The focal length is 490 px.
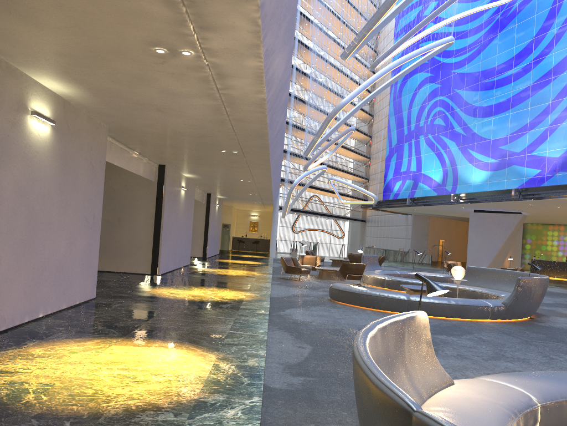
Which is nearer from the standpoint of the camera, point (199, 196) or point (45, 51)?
point (45, 51)

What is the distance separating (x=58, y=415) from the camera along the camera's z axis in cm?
386

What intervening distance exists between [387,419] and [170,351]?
4.70 metres

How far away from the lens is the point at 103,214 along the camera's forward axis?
1522cm

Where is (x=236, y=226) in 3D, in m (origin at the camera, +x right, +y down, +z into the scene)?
(-4.14, -0.33, 42.89)

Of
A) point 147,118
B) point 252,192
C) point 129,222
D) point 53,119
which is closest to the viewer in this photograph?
point 53,119

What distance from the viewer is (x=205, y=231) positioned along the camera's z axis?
2601cm

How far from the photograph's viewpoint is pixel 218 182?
779 inches

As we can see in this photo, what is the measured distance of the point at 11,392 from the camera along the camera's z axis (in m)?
4.28

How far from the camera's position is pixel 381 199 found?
180ft

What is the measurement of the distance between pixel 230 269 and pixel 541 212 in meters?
21.6

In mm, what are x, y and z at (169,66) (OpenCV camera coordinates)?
(-1365, -1958, 5887)

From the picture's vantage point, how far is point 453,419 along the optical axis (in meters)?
3.18

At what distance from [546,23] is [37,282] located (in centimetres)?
2828

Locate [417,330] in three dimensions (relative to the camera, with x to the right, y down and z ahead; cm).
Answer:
(107, 80, 391)

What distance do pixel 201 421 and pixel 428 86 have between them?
119ft

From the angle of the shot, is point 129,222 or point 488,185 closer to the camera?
point 129,222

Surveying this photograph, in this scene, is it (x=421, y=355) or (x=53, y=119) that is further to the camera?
(x=53, y=119)

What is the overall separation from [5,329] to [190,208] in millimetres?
13427

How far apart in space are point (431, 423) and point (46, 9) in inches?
188

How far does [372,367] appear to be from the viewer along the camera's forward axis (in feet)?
7.04

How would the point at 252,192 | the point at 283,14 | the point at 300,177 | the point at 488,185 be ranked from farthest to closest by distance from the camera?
the point at 300,177 > the point at 488,185 > the point at 252,192 > the point at 283,14

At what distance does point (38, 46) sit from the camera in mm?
5531
